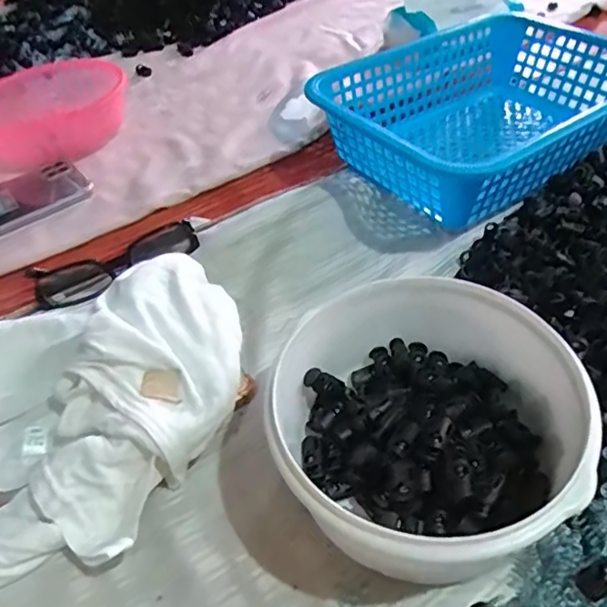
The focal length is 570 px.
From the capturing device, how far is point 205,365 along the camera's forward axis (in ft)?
1.156

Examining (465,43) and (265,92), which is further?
(265,92)

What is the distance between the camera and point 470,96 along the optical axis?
634mm

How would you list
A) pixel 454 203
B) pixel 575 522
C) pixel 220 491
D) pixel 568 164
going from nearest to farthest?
1. pixel 575 522
2. pixel 220 491
3. pixel 454 203
4. pixel 568 164

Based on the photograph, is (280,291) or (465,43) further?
(465,43)

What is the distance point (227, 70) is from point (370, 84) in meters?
0.289

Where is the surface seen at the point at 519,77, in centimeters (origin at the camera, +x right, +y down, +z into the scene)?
(24.5, -25.6, 63.1)

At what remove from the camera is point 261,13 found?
922 millimetres

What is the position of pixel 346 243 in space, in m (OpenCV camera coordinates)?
(0.036, -0.051, 0.479)

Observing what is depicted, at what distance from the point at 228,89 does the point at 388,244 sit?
369 mm

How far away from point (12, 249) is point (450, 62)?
0.483 meters

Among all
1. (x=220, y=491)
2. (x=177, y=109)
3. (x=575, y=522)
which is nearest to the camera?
(x=575, y=522)

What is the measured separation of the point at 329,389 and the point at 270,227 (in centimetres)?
18.4

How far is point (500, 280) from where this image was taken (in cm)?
39.5

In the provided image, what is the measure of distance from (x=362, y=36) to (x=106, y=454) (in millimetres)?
723

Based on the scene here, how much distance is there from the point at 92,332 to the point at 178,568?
0.476ft

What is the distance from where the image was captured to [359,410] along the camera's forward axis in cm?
33.7

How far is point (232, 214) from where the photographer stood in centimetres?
52.9

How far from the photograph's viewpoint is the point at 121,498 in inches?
12.80

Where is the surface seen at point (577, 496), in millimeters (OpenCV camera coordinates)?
(119, 84, 248)

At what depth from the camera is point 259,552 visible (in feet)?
1.040

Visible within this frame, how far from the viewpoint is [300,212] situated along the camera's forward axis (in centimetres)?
49.6

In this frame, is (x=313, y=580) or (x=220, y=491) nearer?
(x=313, y=580)
